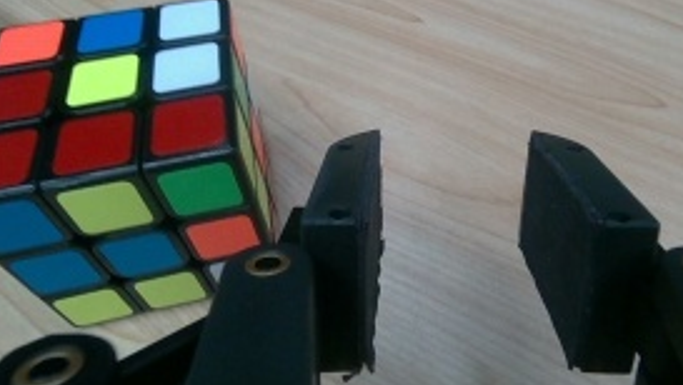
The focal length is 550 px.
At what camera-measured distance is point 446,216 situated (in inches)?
6.33

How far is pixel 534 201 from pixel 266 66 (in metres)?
0.137

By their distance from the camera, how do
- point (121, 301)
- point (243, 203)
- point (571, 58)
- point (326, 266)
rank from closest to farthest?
point (326, 266) < point (243, 203) < point (121, 301) < point (571, 58)

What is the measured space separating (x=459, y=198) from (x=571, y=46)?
0.286 feet

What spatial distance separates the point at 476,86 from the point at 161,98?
0.115 meters

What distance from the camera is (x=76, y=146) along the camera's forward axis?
11.3 centimetres

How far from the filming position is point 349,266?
0.243 feet

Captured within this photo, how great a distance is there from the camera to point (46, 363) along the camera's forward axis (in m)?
0.059

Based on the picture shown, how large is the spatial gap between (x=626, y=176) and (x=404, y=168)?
0.070 metres

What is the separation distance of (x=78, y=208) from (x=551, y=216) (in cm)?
9.0

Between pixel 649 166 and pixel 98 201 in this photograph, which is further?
pixel 649 166

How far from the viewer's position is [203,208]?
0.121m

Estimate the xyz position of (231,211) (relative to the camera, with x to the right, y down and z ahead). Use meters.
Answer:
(-0.022, 0.004, 0.113)

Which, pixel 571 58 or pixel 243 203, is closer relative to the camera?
pixel 243 203

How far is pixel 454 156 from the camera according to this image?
0.174 m

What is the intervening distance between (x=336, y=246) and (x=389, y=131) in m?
0.115

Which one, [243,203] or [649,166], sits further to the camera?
[649,166]

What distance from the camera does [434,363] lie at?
0.136 meters

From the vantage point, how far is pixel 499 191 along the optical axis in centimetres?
16.4

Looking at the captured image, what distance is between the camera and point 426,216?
0.162m

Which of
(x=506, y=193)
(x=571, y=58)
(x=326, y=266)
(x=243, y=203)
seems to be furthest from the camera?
(x=571, y=58)

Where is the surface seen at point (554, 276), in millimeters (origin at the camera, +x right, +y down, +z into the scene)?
(35, 14, 88)

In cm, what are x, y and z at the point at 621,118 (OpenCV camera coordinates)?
(9.6, -2.5, 17.6)
